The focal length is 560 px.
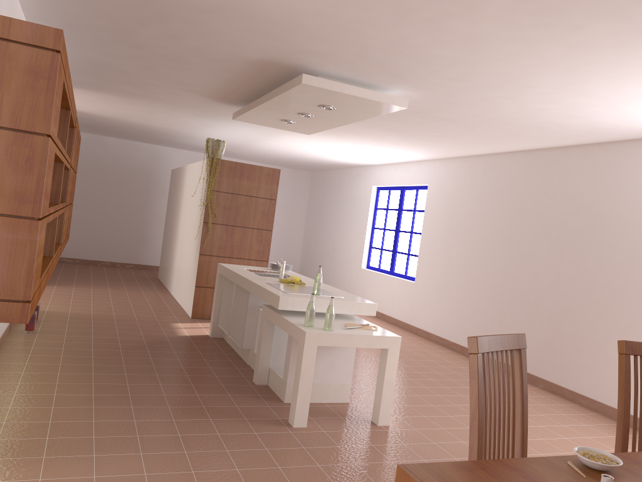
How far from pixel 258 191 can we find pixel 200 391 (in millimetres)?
3390

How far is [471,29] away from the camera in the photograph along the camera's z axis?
9.75ft

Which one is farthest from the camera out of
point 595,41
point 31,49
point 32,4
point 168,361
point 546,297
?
point 546,297

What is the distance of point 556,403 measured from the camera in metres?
5.17

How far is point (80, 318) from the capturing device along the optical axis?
6071 millimetres

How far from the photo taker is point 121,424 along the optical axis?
3.37 meters

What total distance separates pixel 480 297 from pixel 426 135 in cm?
208

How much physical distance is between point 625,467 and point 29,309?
2244 millimetres

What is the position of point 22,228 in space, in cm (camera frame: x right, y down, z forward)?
(-120, -5, 224)

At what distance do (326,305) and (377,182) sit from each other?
551cm

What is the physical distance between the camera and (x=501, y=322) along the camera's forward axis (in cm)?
634

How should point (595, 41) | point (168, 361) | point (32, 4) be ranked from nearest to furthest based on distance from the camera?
point (595, 41) < point (32, 4) < point (168, 361)

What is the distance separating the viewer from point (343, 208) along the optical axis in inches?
419

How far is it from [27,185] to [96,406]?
75.2 inches

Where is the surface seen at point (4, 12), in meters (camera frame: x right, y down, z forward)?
(-1.75, -1.26, 3.07)

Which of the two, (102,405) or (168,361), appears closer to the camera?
(102,405)

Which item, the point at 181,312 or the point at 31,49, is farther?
the point at 181,312

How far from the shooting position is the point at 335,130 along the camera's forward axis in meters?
6.67

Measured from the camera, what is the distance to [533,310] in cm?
593

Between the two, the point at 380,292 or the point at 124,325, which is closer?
the point at 124,325

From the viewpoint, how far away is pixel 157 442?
3184 mm

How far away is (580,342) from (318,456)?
3.25 meters

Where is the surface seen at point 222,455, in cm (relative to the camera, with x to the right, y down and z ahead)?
(-56, 121, 313)
